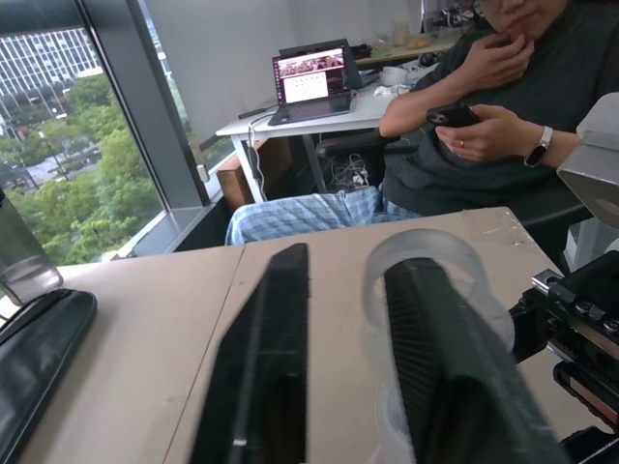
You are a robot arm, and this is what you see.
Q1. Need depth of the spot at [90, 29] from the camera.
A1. About 1335 mm from the camera.

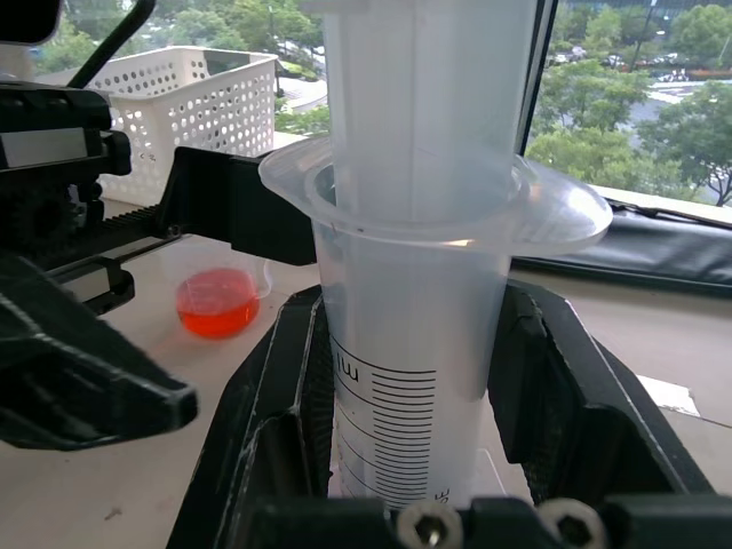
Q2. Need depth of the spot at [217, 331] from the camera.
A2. About 319 mm from the camera.

